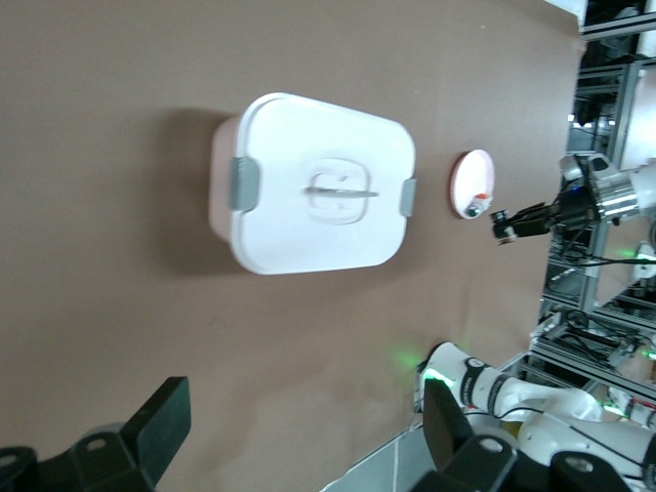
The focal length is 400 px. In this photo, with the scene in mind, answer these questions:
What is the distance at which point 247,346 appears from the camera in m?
0.726

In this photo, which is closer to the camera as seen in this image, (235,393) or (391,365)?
(235,393)

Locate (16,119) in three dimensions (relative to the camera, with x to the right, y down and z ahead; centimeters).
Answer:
(-36.6, -15.2, 45.9)

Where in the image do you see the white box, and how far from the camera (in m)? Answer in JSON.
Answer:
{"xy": [319, 183], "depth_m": 0.564}

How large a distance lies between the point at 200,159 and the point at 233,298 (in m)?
0.239

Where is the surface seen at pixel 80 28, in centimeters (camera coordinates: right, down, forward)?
(-30.4, -26.9, 47.7)

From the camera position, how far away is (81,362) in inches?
21.80

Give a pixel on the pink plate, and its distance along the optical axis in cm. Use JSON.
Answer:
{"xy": [473, 183], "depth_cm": 106.7}

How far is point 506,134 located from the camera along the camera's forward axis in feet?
3.748

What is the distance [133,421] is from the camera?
0.117 metres

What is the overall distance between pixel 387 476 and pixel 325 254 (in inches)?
32.60

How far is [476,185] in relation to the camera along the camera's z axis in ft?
3.524

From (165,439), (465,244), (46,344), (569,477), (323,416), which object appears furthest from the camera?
(465,244)

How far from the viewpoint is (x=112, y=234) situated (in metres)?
0.546

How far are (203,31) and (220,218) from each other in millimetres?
270

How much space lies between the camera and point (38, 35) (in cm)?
45.5

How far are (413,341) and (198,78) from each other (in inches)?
31.71

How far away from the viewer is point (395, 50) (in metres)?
0.802

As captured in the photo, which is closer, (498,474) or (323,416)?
(498,474)
